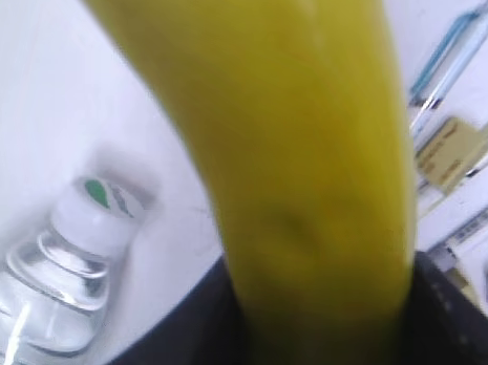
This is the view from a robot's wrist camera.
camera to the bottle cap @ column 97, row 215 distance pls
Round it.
approx. 10 in
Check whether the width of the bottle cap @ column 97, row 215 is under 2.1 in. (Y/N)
Y
